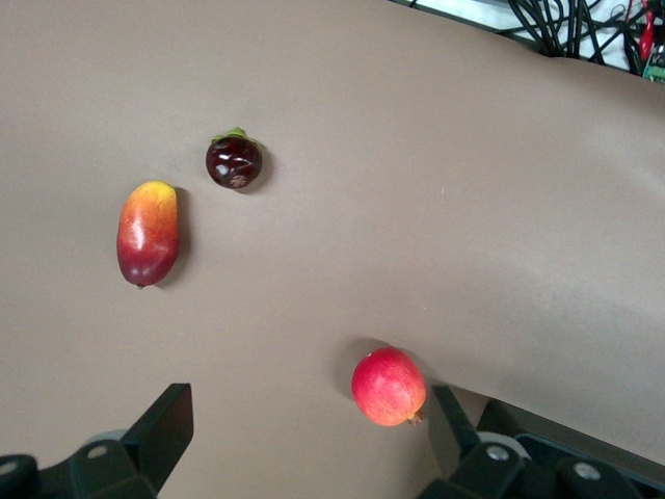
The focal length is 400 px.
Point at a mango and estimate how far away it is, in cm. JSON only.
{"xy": [148, 232], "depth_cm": 44.1}
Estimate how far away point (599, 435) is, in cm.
45.3
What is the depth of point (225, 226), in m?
0.486
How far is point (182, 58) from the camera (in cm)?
48.1
